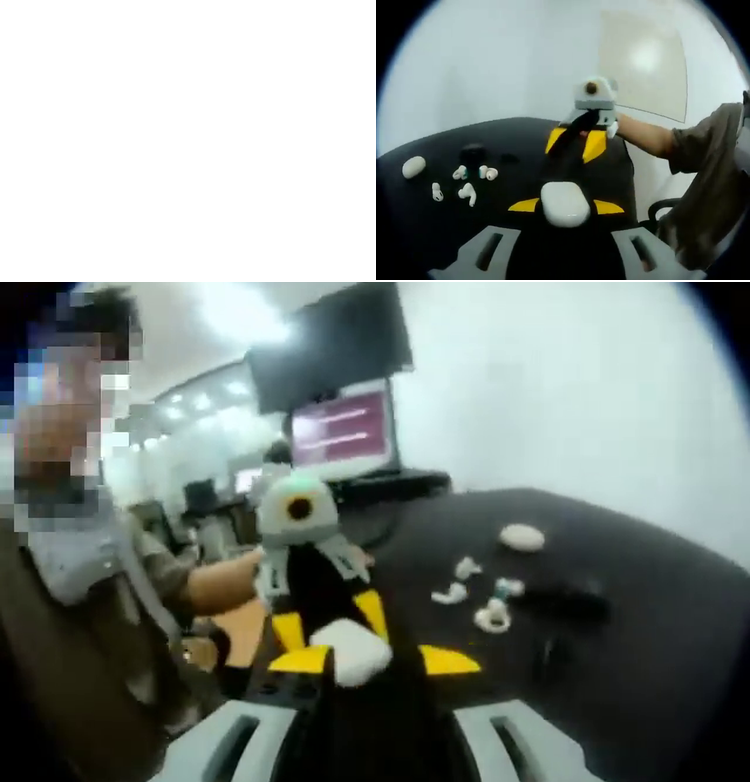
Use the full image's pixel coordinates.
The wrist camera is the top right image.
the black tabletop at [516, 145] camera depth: 28.0 centimeters
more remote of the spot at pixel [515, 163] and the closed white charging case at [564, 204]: the spot at pixel [515, 163]
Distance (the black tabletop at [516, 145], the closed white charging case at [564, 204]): 22.5 centimeters
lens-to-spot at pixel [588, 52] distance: 58.9 centimeters
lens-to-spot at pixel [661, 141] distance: 26.2 centimeters
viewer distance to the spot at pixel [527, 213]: 7.8 centimeters
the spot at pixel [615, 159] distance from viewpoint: 26.0 centimeters
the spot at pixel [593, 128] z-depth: 16.7 centimeters
